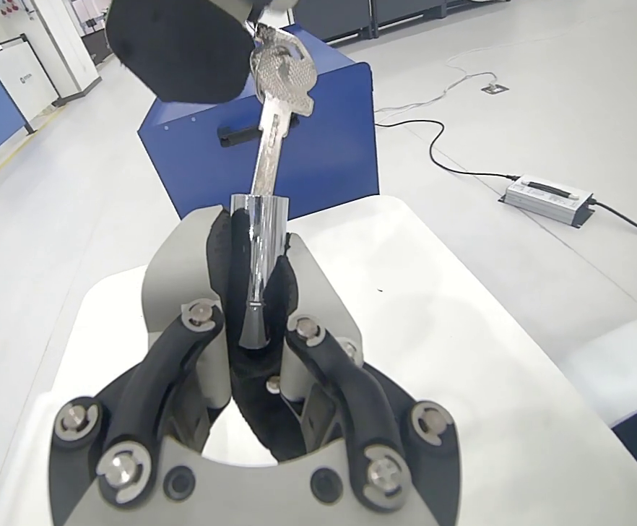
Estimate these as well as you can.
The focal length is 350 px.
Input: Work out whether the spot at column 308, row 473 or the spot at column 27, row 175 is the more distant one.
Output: spot at column 27, row 175
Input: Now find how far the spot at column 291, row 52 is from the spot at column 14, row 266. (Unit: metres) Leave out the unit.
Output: 2.47
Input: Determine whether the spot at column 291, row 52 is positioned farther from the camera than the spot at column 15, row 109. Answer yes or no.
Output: no
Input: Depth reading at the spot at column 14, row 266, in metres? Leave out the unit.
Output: 1.77
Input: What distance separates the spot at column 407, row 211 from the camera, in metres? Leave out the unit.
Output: 0.61
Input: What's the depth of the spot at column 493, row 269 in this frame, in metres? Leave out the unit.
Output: 1.30
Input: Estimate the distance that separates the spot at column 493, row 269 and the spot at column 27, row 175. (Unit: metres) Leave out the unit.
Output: 3.90
